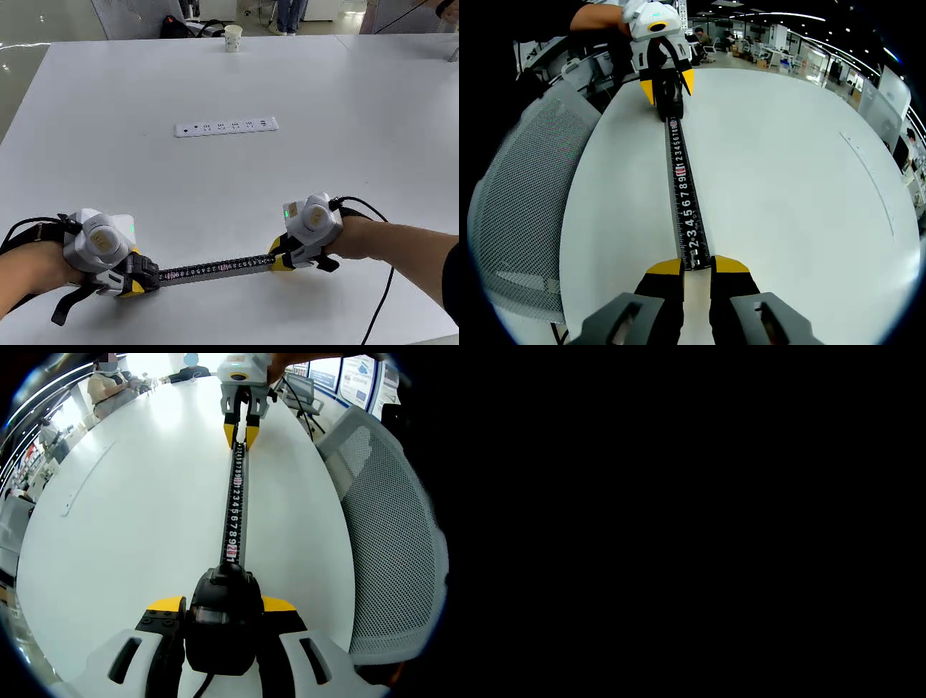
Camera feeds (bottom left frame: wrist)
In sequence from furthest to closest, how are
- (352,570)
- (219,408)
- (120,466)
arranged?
(219,408), (120,466), (352,570)

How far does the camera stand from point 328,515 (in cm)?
19.5

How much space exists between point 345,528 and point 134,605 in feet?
1.032

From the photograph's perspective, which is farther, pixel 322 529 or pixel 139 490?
pixel 139 490

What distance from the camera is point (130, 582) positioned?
15.8 cm

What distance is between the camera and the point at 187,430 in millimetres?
313

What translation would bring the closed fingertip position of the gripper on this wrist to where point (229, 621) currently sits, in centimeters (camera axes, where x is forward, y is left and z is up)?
(-5.0, 0.2, 1.3)

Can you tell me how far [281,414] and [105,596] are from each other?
0.616 m

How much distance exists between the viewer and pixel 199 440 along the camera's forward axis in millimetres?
285

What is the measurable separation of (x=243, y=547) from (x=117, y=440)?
1.696 feet

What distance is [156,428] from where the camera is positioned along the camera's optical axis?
34.0cm

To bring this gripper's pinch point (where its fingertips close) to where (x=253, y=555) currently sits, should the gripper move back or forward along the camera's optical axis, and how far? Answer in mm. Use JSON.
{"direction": "forward", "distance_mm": 58}

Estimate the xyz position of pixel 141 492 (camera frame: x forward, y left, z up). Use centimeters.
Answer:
(22.4, 14.4, 6.0)

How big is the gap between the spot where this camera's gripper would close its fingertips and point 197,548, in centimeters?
8.2

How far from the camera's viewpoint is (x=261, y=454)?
256 millimetres

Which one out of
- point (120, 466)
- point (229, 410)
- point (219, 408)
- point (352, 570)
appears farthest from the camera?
point (219, 408)

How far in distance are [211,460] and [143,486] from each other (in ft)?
0.420

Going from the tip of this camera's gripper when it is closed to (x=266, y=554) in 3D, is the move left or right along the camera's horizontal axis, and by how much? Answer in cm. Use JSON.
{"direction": "right", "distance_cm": 4.3}

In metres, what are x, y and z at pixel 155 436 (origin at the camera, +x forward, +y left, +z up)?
(0.314, 0.188, 0.241)

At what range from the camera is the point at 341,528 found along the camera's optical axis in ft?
0.605

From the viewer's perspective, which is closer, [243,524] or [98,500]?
[243,524]

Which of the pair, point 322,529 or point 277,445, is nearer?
point 322,529

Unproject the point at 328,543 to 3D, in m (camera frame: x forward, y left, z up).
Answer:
(0.176, -0.140, -0.021)

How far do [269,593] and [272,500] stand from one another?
12.5cm

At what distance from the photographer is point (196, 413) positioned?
369mm

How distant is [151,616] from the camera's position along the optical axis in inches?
2.91

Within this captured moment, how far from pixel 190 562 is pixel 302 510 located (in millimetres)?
169
